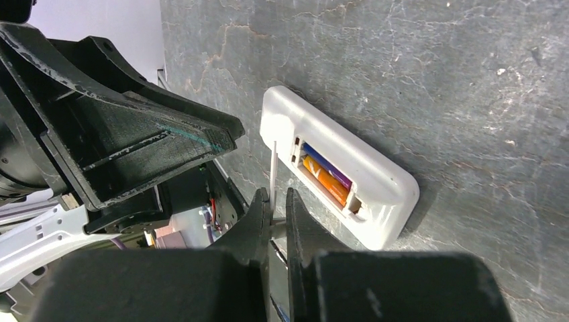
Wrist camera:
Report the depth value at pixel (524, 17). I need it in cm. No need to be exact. The z-distance from the camera to pixel (524, 17) is 10 cm.
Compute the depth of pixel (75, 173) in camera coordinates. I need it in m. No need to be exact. The z-distance from the camera to pixel (75, 173) is 0.16 m.
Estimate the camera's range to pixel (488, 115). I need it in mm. From where the picture was taken, pixel (488, 115) is about 110 mm away.
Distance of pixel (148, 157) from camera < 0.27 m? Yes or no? Yes.
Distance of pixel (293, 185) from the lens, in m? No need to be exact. The distance from the camera to pixel (293, 185) is 0.24 m.
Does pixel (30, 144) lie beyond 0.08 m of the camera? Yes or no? Yes.
